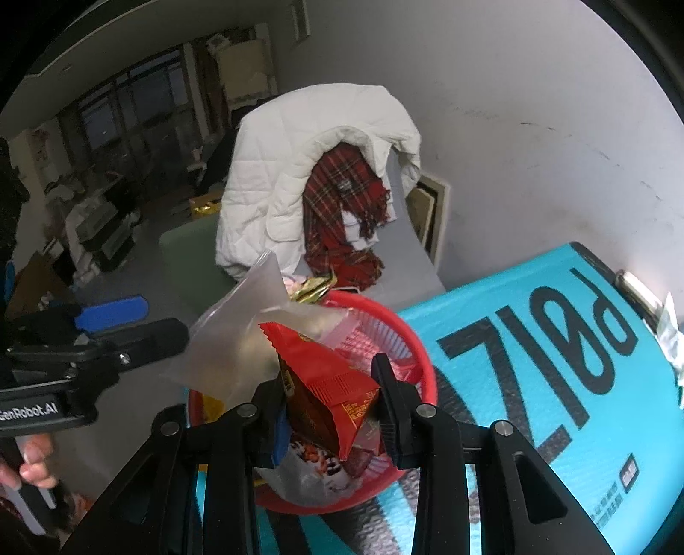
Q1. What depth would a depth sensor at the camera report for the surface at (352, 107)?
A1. approx. 569mm

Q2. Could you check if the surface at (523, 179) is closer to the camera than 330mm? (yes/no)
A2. no

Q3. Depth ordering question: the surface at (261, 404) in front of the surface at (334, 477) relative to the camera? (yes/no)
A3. yes

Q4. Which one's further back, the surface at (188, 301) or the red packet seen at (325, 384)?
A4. the surface at (188, 301)

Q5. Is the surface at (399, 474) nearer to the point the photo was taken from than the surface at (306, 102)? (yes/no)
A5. yes

